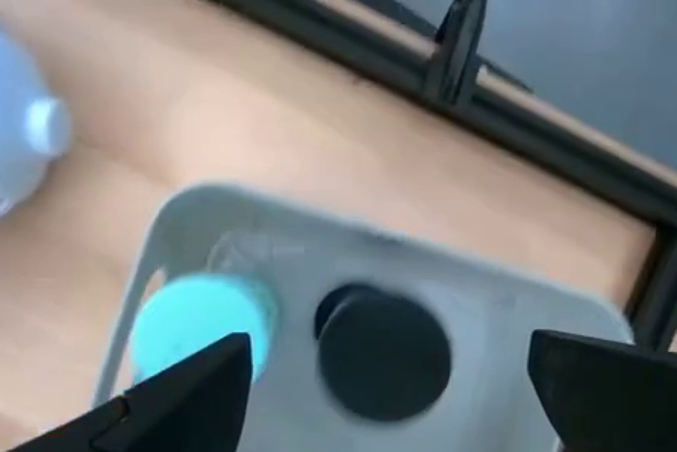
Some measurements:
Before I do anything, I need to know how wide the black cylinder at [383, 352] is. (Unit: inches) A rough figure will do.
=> 2 in.
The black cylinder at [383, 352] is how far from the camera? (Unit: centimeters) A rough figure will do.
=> 17 cm.
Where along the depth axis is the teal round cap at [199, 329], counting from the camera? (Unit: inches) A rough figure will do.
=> 6 in.
